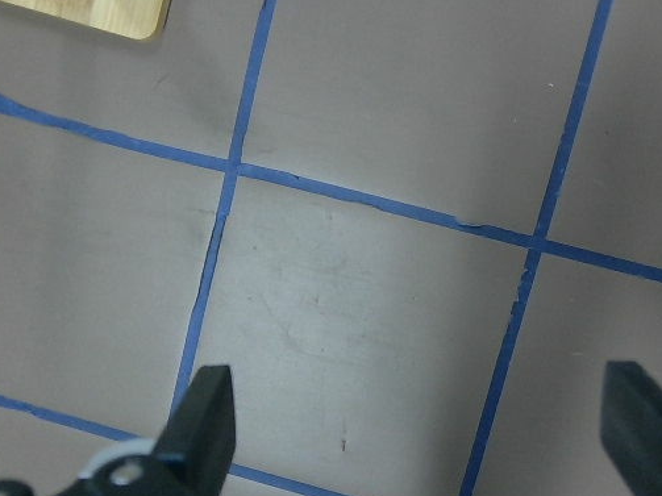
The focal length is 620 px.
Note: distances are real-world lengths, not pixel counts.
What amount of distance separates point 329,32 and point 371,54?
0.117 feet

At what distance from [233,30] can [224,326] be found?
0.229 meters

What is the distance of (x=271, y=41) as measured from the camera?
463 mm

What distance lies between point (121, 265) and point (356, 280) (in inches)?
7.38

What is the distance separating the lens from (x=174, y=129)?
482 mm

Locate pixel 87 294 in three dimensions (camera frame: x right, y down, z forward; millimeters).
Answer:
(-195, 37, 509)

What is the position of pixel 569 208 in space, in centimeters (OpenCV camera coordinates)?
(17.6, -2.9, 44.5)

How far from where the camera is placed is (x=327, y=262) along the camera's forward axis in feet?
1.566

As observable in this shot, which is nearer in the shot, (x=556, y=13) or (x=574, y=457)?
(x=556, y=13)

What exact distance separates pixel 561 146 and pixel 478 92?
0.073m

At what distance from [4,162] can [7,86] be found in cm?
6.0

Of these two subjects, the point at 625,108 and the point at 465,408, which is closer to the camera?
the point at 625,108

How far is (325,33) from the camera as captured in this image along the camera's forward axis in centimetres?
45.6

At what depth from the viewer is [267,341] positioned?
0.492m

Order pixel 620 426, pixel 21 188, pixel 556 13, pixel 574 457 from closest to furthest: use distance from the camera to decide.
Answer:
pixel 620 426
pixel 556 13
pixel 574 457
pixel 21 188

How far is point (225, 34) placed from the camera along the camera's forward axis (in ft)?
1.534

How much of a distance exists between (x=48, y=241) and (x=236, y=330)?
168 mm

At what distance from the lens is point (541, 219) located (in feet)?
1.473

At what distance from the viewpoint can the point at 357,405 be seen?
48.8 cm

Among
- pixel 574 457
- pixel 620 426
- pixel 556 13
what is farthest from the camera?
pixel 574 457

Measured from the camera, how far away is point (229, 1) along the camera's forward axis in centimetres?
46.4

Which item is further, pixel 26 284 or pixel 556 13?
pixel 26 284

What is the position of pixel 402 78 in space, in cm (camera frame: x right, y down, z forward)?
(5.3, -12.6, 45.2)
